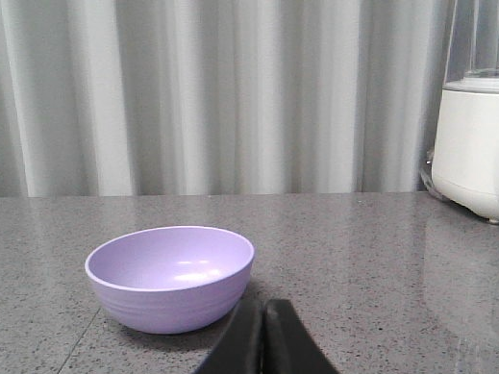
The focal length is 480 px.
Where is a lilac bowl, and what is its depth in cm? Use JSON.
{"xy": [162, 279], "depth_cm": 44.0}
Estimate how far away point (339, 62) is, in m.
0.751
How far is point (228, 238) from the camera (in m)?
0.437
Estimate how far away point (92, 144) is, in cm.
80.3
